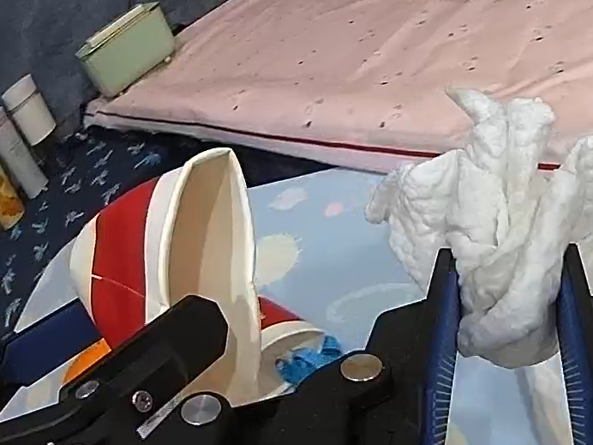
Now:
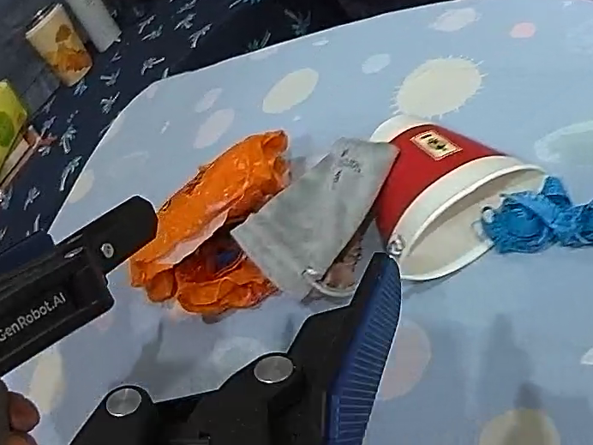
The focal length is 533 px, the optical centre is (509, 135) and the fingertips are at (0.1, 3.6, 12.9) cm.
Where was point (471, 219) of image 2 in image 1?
[272, 367]
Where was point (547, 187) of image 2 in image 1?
[324, 343]
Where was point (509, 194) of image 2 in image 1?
[295, 350]
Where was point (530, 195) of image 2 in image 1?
[309, 350]
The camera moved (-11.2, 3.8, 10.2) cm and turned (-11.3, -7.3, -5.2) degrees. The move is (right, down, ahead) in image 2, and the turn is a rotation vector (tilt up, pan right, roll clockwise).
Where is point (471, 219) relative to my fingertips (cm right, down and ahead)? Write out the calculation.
Same point in image 1: (272, 367)
Lens distortion: too large to triangulate
Depth ≈ 25.3 cm
Right of the camera = (x - centre x) · depth / focal length = (471 - 509) · 25.3 / 533 = -1.8 cm
Down from the camera = (y - centre y) · depth / focal length = (219 - 135) · 25.3 / 533 = 4.0 cm
Offset = (right, down, depth) - fingertips = (-1.8, 4.0, 25.3) - (0.1, 3.6, 12.9) = (-1.9, 0.4, 12.4) cm
Between the fingers? no
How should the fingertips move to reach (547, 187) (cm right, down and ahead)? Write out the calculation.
Same point in image 1: (324, 343)
Lens distortion: too large to triangulate
Depth ≈ 27.1 cm
Right of the camera = (x - centre x) · depth / focal length = (547 - 509) · 27.1 / 533 = 1.9 cm
Down from the camera = (y - centre y) · depth / focal length = (187 - 135) · 27.1 / 533 = 2.6 cm
Offset = (right, down, depth) - fingertips = (1.9, 2.6, 27.1) - (0.1, 3.6, 12.9) = (1.8, -1.0, 14.2) cm
Between the fingers? no
